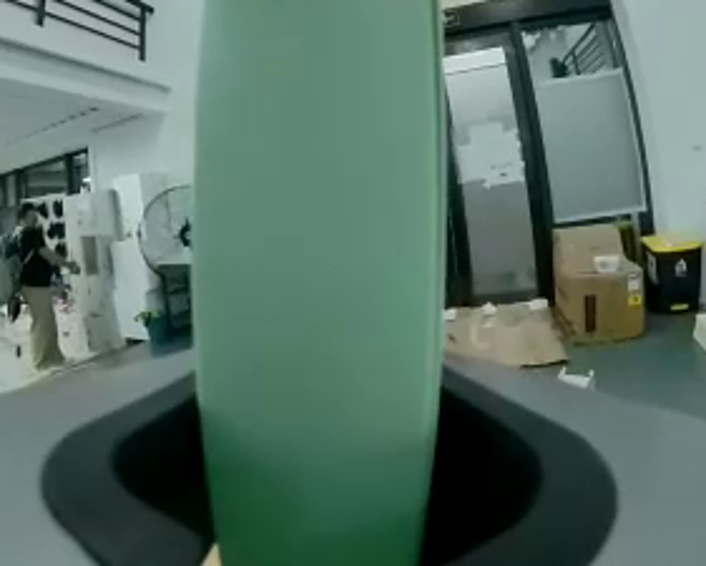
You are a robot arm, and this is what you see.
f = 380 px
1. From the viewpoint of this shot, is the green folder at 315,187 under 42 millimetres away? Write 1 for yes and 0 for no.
0
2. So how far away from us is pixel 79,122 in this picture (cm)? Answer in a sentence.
The estimated depth of pixel 79,122 from the camera is 361.3 centimetres.
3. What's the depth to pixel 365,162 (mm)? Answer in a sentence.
Pixel 365,162 lies at roughly 93 millimetres from the camera.
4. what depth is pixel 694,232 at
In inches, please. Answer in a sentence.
The z-distance from the camera to pixel 694,232 is 92.3 inches.
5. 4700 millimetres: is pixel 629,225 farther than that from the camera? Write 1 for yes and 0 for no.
0
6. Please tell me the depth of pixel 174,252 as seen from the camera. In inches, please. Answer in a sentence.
The distance between the lens and pixel 174,252 is 131.3 inches.
